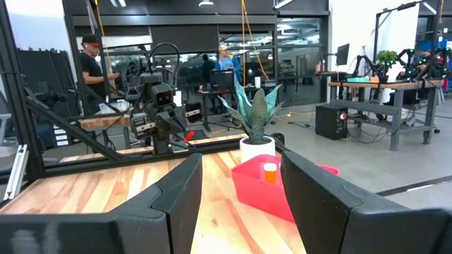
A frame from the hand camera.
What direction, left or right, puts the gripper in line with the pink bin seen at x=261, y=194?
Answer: Right, judging by the image.
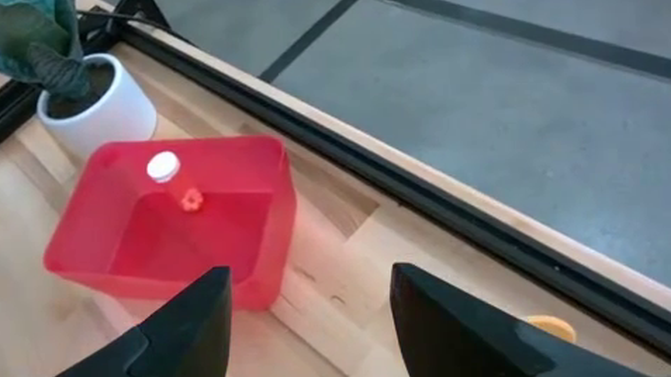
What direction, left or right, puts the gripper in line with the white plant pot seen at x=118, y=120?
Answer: Left, judging by the image.
